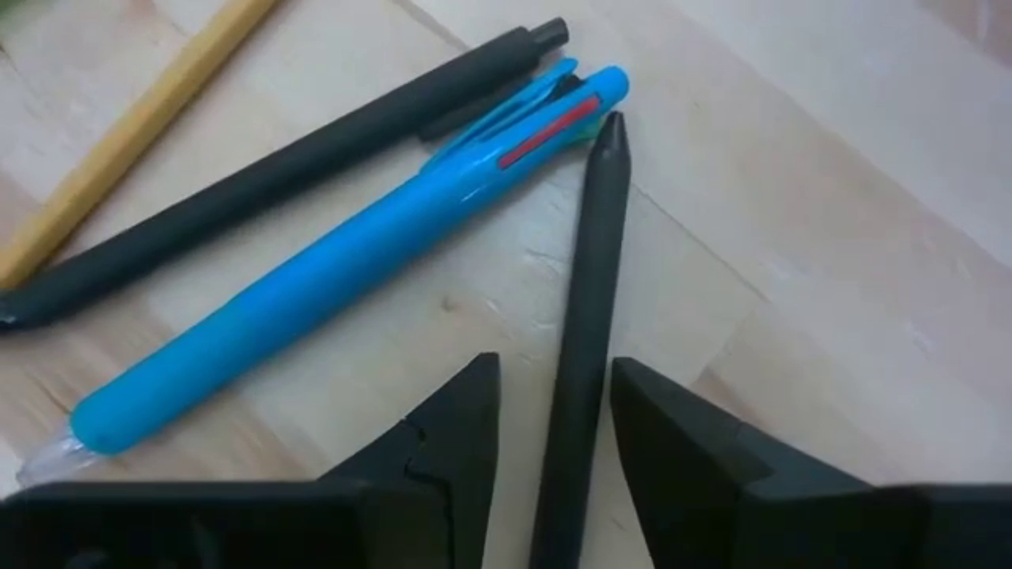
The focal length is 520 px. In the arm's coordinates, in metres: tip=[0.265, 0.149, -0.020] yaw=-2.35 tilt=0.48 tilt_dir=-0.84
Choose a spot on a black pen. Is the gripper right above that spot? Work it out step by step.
Black pen: pixel (593, 237)
Going straight down, the gripper lands at: (558, 375)
Offset right in the image ≈ 0.008 m
Offset up in the image ≈ 0.029 m
Image right, in the arm's axes = (cos(yaw), sin(yaw)) = (cos(-2.35), sin(-2.35)) = (-0.703, -0.711)
Image up, in the arm's axes = (-sin(yaw), cos(yaw)) = (0.711, -0.703)
Move = offset right × image right + offset up × image up = 0.008 × (-0.703, -0.711) + 0.029 × (0.711, -0.703) = (0.015, -0.026) m
Target = tip + move = (0.265, 0.149) + (0.015, -0.026) = (0.280, 0.123) m
Length of the move = √(0.015² + (-0.026)²) = 0.030 m
Lined up (within 0.02 m)? 0.030 ≥ 0.02, so no
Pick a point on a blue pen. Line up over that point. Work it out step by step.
Blue pen: pixel (350, 271)
Going straight down, the gripper lands at: (558, 375)
Offset right in the image ≈ -0.042 m
Offset up in the image ≈ 0.021 m
Image right, in the arm's axes = (cos(yaw), sin(yaw)) = (cos(-2.35), sin(-2.35)) = (-0.703, -0.711)
Image up, in the arm's axes = (-sin(yaw), cos(yaw)) = (0.711, -0.703)
Move = offset right × image right + offset up × image up = -0.042 × (-0.703, -0.711) + 0.021 × (0.711, -0.703) = (0.044, 0.015) m
Target = tip + move = (0.265, 0.149) + (0.044, 0.015) = (0.309, 0.164) m
Length of the move = √(0.044² + 0.015²) = 0.046 m
Lined up already (within 0.02 m)? 0.046 ≥ 0.02, so no
